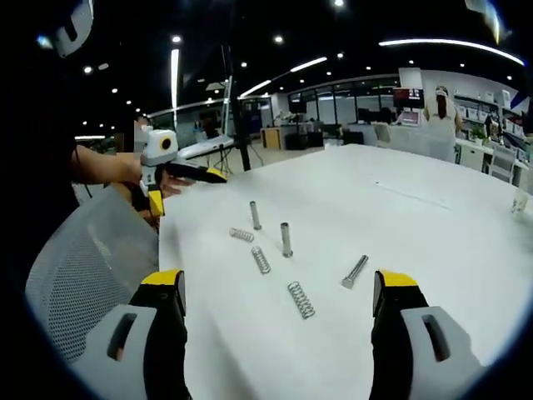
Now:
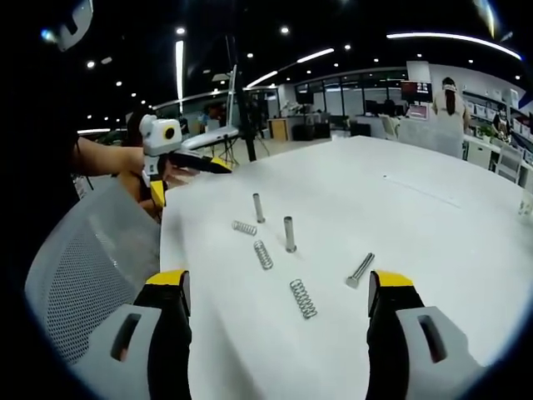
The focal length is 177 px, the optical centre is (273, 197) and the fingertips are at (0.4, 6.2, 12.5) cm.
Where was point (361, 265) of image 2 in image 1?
[356, 267]
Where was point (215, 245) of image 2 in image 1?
[212, 253]
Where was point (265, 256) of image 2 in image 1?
[262, 261]
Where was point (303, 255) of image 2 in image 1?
[299, 259]
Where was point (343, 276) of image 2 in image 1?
[339, 277]
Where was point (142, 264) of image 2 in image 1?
[140, 272]
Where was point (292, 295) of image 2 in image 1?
[290, 296]
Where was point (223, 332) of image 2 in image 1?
[220, 338]
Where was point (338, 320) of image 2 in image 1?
[335, 319]
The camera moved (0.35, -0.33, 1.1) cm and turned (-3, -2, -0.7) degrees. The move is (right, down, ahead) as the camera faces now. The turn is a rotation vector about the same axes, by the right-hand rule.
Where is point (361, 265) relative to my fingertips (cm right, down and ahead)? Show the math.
Match in image 1: (356, 267)
Lens distortion: too large to triangulate
Depth ≈ 20.2 cm
Right of the camera ≈ 11.7 cm
Down from the camera ≈ 9.0 cm
From the fingertips = (right, down, depth) − fingertips = (11.7, 9.0, 20.2) − (0.4, 6.2, 12.5) = (11.3, 2.8, 7.7) cm
Between the fingers? no
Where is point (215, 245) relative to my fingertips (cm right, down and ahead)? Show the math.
Match in image 1: (212, 253)
Lens distortion: small
Corrected for the turn = (212, 253) rotated by (3, 2, 0.7) degrees = (219, 242)
Parallax in x = 219 − 215 = 4 px, too small to triangulate
Depth ≈ 29.0 cm
Right of the camera ≈ -10.2 cm
Down from the camera ≈ 8.3 cm
From the fingertips = (right, down, depth) − fingertips = (-10.2, 8.3, 29.0) − (0.4, 6.2, 12.5) = (-10.6, 2.1, 16.5) cm
Between the fingers? no
